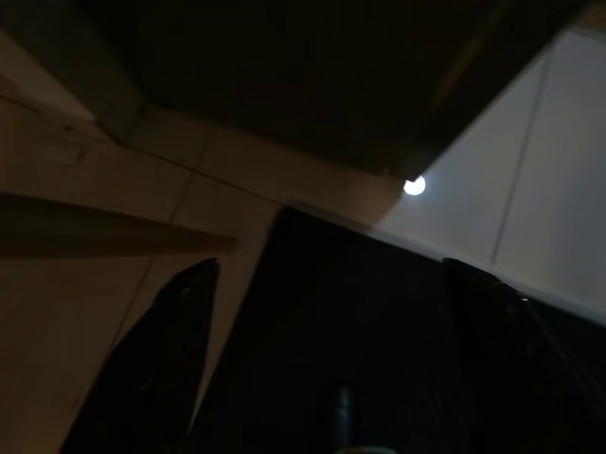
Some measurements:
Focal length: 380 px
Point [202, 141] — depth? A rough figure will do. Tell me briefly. That's 30 in.
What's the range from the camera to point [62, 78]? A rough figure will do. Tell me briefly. I'd say 21 in.
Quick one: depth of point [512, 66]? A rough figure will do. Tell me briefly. I'd say 14 in.
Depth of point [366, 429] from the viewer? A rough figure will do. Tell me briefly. Depth: 24 in.
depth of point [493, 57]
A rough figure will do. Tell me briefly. Around 14 in.
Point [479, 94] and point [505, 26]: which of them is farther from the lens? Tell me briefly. I think point [479, 94].
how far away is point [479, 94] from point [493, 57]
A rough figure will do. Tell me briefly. roughly 2 in
